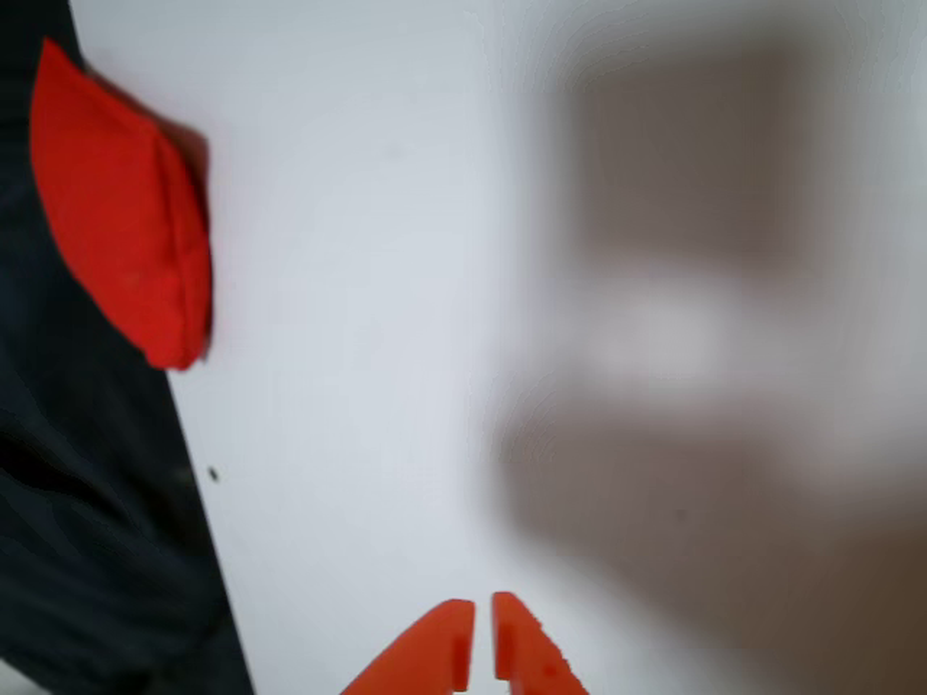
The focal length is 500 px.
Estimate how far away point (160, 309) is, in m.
0.188
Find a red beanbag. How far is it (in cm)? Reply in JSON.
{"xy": [126, 220], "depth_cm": 17.2}
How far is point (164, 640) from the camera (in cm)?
50.0
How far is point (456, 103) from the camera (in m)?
0.113
